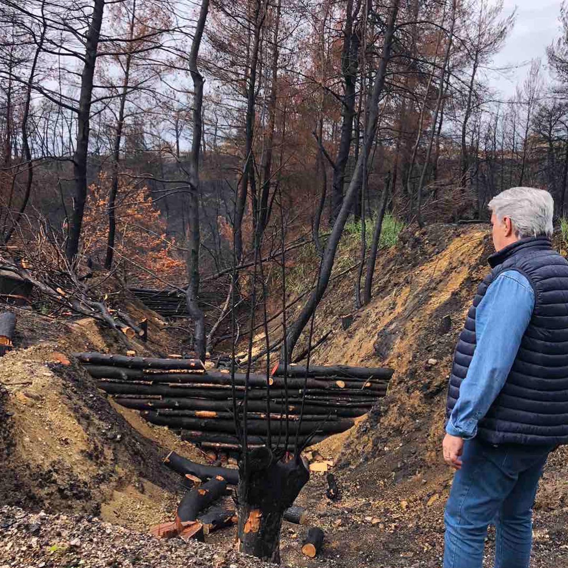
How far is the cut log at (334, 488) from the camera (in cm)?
409.0
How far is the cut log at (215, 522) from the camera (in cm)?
360.9
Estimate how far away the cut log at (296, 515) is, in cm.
360.7
